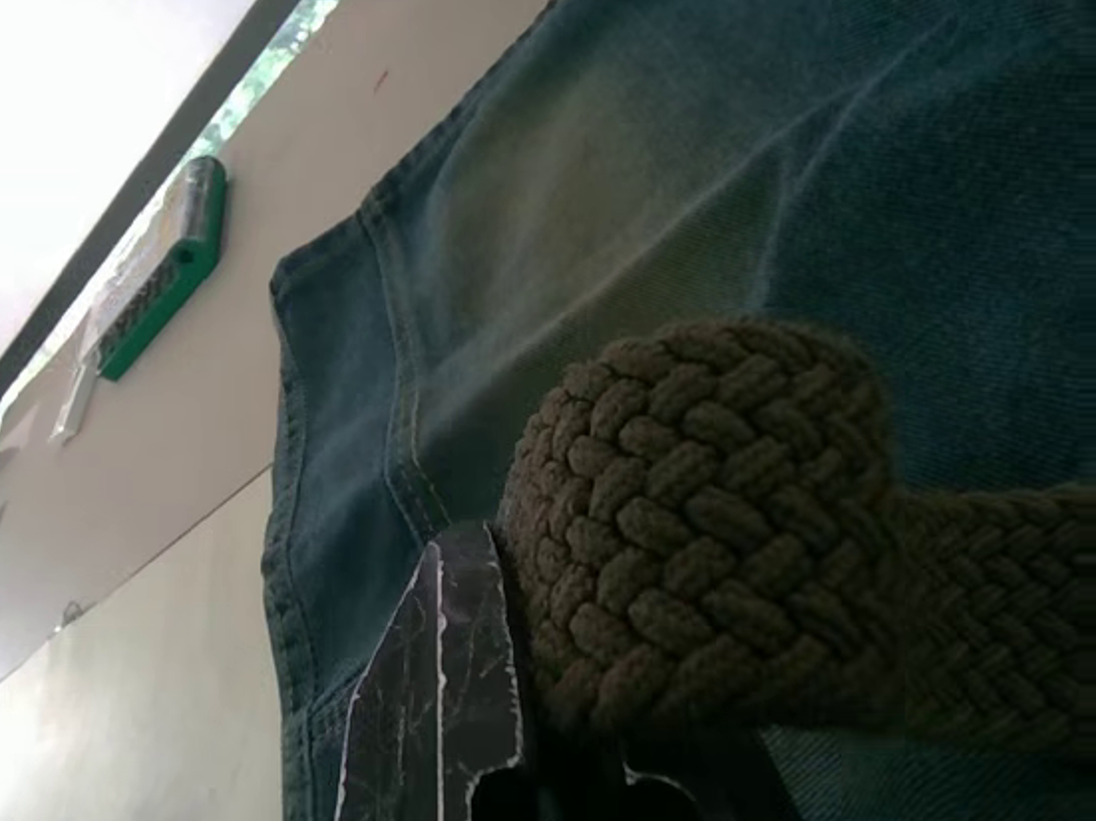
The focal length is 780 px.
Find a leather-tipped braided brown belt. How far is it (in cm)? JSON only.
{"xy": [727, 565], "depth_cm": 5.8}
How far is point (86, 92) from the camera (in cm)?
79.5
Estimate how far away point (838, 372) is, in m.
0.06
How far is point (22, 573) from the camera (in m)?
0.55
